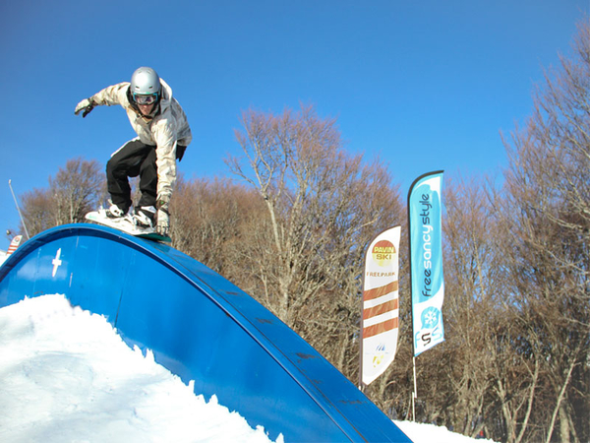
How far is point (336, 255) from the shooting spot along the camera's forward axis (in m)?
19.8

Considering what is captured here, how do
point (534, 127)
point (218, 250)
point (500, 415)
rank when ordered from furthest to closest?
point (218, 250)
point (500, 415)
point (534, 127)

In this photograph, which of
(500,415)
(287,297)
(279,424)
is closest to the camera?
(279,424)

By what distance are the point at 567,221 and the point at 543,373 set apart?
7.69 meters

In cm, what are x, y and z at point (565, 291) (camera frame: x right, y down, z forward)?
(1030, 267, 1565)

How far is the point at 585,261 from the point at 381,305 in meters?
12.6

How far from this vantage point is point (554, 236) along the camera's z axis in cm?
1656

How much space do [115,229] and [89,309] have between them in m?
0.65

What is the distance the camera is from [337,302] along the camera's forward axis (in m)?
20.0

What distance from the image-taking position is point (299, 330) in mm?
18984

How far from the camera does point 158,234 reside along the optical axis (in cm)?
369

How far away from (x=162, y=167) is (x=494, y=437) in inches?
1047

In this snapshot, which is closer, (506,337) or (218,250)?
(506,337)

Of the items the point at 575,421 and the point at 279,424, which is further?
the point at 575,421

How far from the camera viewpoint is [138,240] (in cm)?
304

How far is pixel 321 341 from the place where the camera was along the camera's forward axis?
19109 mm

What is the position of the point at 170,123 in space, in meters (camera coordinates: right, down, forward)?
(-1.11, -0.88, 3.69)

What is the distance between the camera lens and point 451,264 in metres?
22.3

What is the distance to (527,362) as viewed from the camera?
64.4ft

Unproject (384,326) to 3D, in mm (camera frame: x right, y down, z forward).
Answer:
(1659, 1931, 7586)

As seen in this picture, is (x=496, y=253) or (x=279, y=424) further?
(x=496, y=253)

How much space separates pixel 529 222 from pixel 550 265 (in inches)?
72.9

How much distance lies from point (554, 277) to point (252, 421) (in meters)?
18.4
